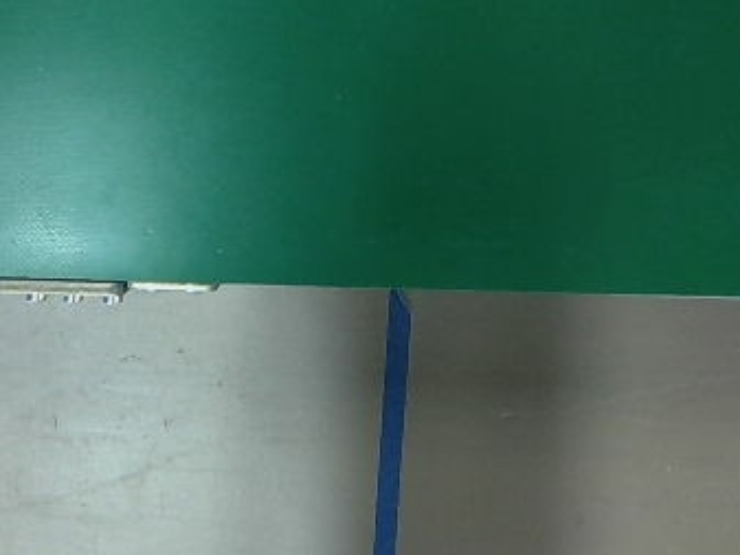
Q1. Which lies at a shorter distance from the camera: the spot at (609, 51) or the spot at (624, 444)?
A1. the spot at (609, 51)

Q2. If I'm looking through this camera, how far away is the spot at (187, 27)?
A2. about 14.3 inches

Q3. Does the spot at (227, 422) appear deeper in the image than the spot at (64, 191)? (Y/N)
A3. Y

Q4. If I'm looking through this camera, how far away is the spot at (626, 279)?
A4. about 15.2 inches

Q5. Where along the depth axis is the spot at (16, 343), counting from the camera?
A5. about 17.6 inches

Q6. How far is the spot at (626, 279) located from the spot at (187, 27)?
A6. about 7.4 inches

